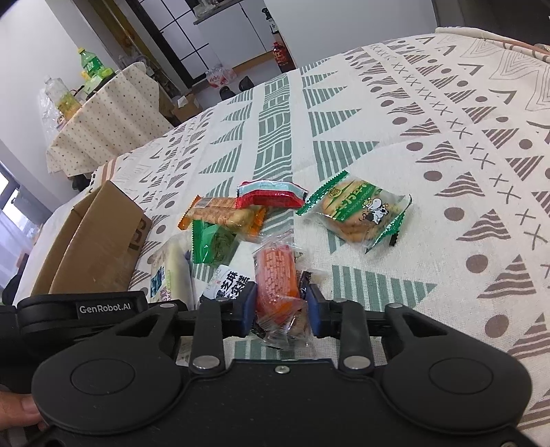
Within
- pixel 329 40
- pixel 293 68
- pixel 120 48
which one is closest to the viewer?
pixel 329 40

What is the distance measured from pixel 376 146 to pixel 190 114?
1991mm

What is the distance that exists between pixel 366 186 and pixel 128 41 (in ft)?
11.84

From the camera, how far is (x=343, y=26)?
1.06 metres

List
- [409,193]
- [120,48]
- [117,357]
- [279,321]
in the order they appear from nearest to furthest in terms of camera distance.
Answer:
[117,357] → [279,321] → [409,193] → [120,48]

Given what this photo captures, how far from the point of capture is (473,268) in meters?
0.14

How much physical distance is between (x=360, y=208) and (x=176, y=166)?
1.257 feet

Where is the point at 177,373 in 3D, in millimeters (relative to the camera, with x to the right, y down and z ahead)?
(-25, 35, 49)

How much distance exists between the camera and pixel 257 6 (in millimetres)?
1771

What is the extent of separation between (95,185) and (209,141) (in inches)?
20.19

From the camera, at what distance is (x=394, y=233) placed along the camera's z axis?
6.99 inches

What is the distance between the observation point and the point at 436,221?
0.564 feet

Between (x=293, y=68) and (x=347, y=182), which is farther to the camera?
(x=293, y=68)

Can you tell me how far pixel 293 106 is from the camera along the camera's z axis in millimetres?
383

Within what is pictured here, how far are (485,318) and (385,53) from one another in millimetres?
467

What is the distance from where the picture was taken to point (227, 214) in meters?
0.25

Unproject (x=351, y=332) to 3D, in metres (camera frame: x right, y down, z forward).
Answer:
(0.021, 0.032, 0.071)

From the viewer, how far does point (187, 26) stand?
2.23 metres

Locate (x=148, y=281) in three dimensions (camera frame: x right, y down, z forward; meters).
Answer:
(-0.161, 0.066, 0.273)

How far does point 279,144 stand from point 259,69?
7.378 ft

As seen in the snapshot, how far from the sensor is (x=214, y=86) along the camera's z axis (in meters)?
2.28

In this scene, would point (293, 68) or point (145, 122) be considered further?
point (293, 68)
